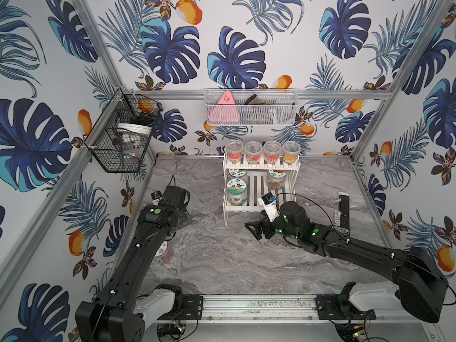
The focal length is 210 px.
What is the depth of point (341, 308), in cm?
67.5
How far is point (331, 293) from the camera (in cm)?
79.8
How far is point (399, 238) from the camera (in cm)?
92.7
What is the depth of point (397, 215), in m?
0.943
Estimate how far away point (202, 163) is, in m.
1.214
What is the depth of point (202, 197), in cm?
106.4
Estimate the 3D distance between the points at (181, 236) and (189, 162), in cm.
45.0
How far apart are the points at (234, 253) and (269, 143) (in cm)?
47.6
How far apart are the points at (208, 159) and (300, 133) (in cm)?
53.7
